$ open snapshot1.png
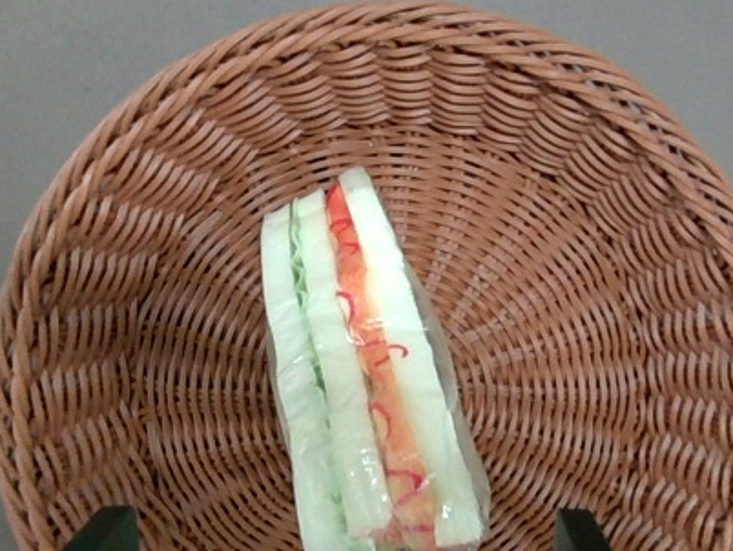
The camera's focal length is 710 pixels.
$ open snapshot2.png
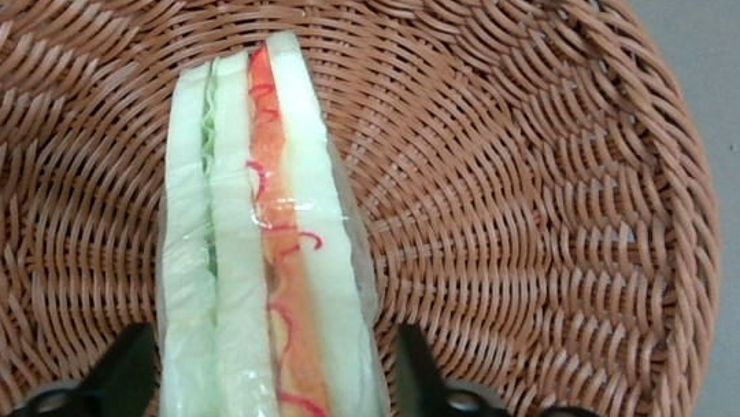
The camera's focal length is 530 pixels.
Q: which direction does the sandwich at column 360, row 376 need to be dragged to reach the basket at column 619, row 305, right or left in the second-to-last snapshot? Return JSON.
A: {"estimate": "right"}
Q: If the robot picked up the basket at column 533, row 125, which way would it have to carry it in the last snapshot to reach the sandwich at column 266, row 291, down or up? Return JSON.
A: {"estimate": "down"}
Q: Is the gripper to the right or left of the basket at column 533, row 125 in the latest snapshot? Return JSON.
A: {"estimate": "left"}
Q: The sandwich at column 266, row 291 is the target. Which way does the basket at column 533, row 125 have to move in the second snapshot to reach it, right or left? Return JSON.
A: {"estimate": "left"}
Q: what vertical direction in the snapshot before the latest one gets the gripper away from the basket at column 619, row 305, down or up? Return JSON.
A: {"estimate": "down"}
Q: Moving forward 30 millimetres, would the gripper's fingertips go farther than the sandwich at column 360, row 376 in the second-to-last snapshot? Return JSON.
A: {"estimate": false}
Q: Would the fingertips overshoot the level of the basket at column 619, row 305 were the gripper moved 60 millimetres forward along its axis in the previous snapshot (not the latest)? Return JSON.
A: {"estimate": false}
